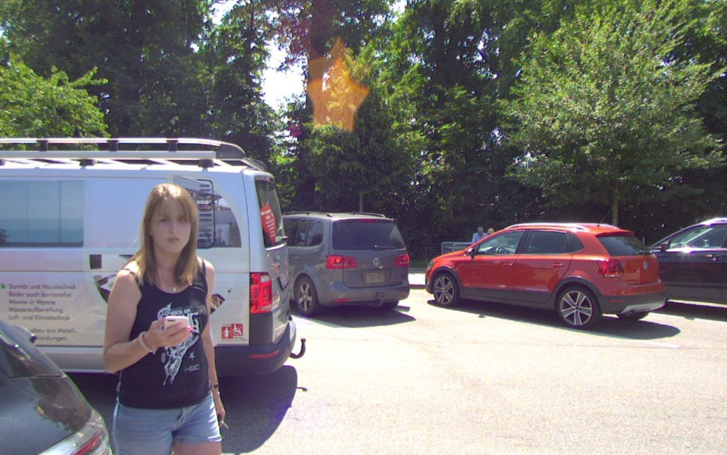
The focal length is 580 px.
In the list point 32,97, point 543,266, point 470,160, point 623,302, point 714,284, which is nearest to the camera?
point 623,302

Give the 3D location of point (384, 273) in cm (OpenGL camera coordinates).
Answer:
(31, -69, -917)

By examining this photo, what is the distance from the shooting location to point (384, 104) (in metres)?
18.6

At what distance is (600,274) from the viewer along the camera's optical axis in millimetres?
8500

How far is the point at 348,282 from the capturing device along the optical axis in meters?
8.81

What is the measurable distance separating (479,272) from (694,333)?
3057 millimetres

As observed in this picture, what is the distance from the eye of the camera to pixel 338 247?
8788 mm

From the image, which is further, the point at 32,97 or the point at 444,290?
the point at 32,97

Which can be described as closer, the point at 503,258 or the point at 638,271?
the point at 638,271

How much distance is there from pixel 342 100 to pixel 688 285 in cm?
1098

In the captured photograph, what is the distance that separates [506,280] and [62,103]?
14.3 meters

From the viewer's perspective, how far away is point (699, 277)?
10.3 meters

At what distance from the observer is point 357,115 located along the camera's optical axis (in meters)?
19.0

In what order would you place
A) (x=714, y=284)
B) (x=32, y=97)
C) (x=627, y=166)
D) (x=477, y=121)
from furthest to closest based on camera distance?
(x=477, y=121) > (x=627, y=166) > (x=32, y=97) > (x=714, y=284)

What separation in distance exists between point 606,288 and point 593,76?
11331 millimetres

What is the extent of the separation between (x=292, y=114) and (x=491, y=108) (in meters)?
8.79

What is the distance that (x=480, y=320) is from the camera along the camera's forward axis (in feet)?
29.5

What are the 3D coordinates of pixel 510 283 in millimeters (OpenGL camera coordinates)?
(2318, -865, -9595)

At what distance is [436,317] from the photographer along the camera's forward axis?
9202 millimetres

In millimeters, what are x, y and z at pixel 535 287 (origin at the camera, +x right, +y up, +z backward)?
(2587, -885, -9211)

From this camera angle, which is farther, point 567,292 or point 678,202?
point 678,202

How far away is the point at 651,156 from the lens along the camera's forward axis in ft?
54.7

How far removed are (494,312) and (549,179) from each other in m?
10.4
